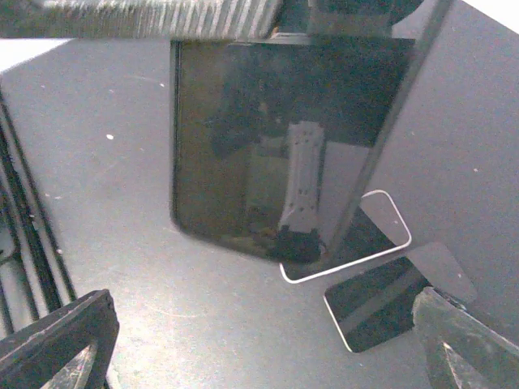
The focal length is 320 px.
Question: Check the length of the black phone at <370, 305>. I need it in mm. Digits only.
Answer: 108

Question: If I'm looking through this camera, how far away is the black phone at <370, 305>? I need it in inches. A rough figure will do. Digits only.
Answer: 13

